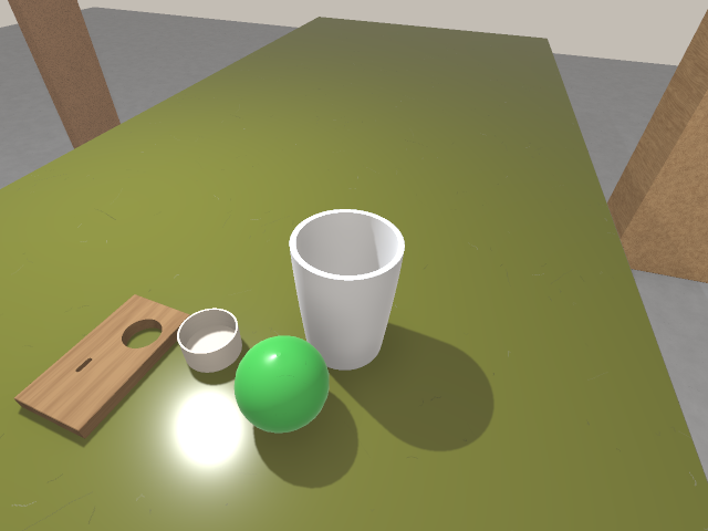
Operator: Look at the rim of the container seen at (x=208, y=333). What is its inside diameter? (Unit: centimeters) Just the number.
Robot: 4.5
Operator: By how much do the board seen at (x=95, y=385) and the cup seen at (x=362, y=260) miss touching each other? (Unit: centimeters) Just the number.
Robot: 10.5
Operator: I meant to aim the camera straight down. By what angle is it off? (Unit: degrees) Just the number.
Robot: 49
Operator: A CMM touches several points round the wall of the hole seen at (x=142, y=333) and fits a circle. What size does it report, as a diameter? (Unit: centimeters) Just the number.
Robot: 3.2
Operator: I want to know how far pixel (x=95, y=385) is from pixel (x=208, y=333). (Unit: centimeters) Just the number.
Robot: 8.9
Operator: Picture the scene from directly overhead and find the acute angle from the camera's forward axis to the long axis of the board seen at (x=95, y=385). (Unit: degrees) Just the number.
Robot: 20
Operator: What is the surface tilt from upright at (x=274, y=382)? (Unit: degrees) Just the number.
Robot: 57
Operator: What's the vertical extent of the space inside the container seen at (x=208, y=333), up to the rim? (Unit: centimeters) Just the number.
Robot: 2.0
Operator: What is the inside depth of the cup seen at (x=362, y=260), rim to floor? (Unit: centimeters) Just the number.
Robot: 10.4
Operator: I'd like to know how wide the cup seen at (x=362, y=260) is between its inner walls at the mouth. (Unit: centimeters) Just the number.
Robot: 7.4
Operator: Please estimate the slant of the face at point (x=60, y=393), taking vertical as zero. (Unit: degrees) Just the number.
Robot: 90
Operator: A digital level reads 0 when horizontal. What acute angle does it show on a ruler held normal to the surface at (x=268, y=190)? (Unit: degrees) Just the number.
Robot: 90
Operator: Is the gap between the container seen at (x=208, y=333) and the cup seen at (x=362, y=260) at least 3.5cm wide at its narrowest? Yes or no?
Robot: yes
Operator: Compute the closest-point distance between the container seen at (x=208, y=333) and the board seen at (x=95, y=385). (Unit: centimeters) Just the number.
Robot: 1.1
